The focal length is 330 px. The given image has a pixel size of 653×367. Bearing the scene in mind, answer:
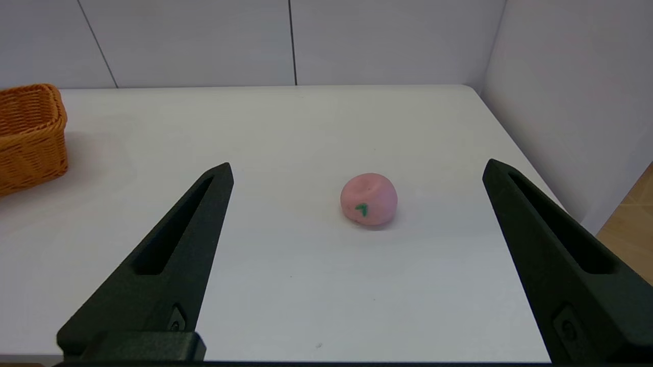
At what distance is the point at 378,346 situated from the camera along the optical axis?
11.01 inches

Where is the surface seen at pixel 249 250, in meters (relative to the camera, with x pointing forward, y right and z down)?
(0.357, -0.051, 0.060)

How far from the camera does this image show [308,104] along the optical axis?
0.59 metres

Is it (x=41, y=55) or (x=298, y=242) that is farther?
(x=41, y=55)

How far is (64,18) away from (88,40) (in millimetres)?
49

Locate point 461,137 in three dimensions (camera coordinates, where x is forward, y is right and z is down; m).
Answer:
(0.512, 0.261, -0.091)

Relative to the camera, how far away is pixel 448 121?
1.799 ft

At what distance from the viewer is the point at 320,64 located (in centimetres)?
61.9

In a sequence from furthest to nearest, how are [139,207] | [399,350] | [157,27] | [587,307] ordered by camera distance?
[157,27], [139,207], [399,350], [587,307]

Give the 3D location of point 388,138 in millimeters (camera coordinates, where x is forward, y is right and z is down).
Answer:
(512, 143, -88)

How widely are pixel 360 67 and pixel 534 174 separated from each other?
1.151 feet

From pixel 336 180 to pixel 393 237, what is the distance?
0.11 metres

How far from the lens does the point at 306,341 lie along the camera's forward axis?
0.28m

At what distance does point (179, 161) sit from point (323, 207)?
223 mm

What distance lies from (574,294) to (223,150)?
18.21 inches

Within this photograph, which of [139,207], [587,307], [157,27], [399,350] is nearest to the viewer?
[587,307]

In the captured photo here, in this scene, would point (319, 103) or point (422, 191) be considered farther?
point (319, 103)

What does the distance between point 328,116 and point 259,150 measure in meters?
0.15

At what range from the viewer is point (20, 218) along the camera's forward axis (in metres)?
0.40

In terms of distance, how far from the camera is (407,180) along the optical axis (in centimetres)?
43.5

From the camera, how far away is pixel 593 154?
1.269 feet

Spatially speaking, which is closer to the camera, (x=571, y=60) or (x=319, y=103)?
(x=571, y=60)

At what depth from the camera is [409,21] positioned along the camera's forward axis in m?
0.56
